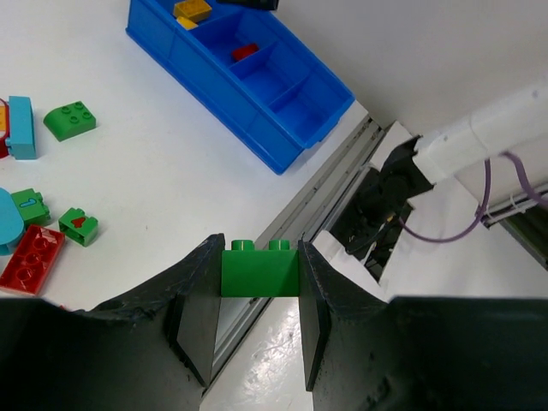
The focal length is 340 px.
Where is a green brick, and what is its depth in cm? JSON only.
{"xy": [71, 120], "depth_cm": 39.4}
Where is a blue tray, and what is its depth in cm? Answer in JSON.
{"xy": [292, 104], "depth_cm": 62.4}
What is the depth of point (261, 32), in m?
0.60
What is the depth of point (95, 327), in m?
0.04
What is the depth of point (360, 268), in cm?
52.8
